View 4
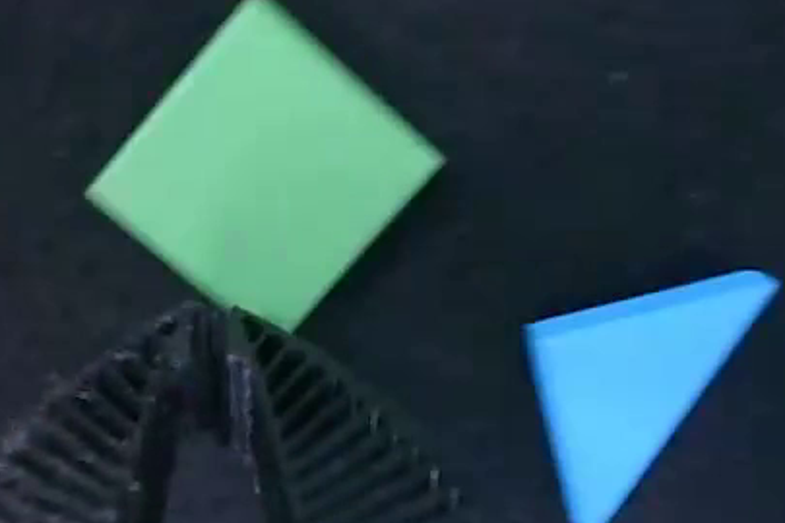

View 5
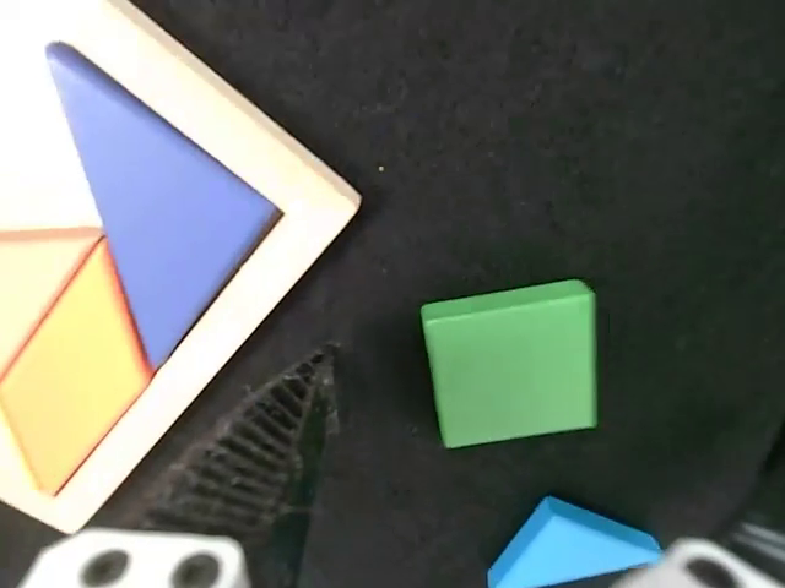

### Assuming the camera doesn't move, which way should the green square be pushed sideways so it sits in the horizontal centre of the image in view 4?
Right

